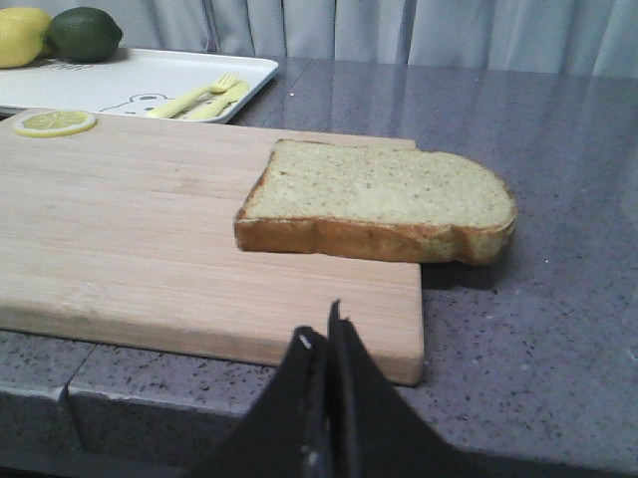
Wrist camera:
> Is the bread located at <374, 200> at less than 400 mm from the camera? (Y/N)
Y.
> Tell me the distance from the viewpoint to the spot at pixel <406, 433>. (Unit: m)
About 0.071 m.
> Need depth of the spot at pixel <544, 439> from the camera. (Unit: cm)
About 17.6 cm.
